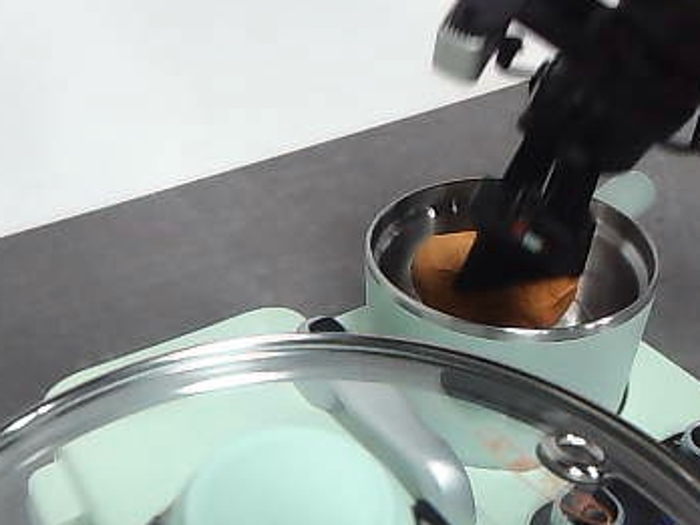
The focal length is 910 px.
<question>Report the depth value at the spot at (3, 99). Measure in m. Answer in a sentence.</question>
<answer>Seen from the camera, the spot at (3, 99) lies at a depth of 0.731 meters.</answer>
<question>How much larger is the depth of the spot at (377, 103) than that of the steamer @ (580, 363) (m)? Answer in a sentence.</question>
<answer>Measured from the camera, the spot at (377, 103) sits behind the steamer @ (580, 363) by 0.491 meters.</answer>
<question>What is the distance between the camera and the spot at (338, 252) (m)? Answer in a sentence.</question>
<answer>Seen from the camera, the spot at (338, 252) lies at a depth of 0.761 meters.</answer>
